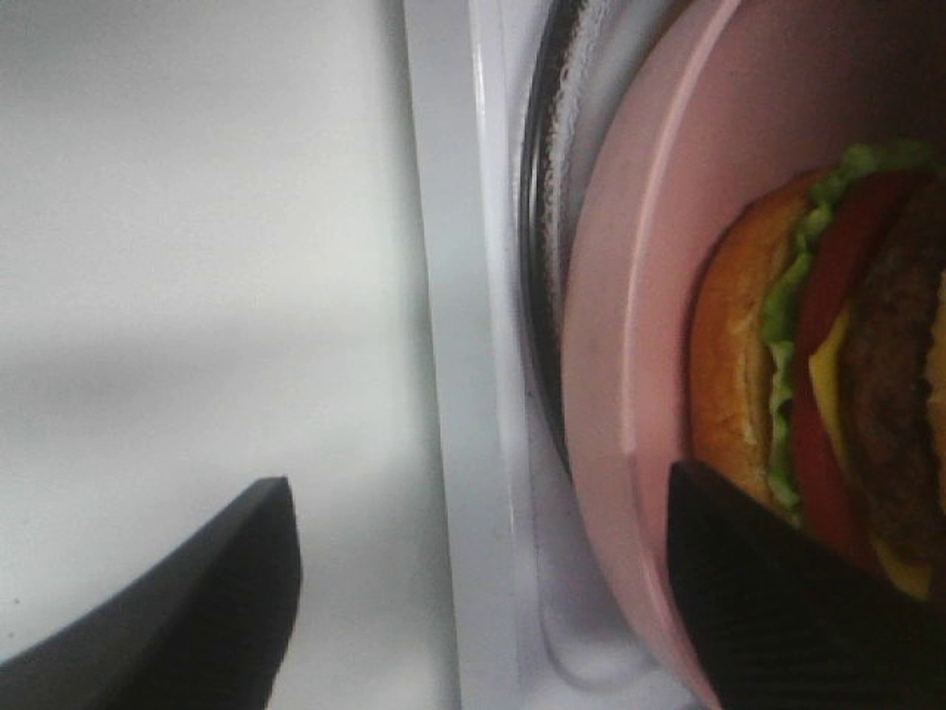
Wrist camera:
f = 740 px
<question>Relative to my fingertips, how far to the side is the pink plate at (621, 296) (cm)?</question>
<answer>Right by 2.4 cm</answer>
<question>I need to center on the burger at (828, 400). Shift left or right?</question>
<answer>Right</answer>
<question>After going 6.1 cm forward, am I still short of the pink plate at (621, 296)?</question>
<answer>No</answer>
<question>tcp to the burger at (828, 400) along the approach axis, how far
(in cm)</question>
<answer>~5.1 cm</answer>
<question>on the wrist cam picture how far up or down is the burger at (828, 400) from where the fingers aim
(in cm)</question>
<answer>Up by 0.5 cm</answer>
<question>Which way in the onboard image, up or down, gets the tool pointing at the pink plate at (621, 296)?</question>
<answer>Up</answer>
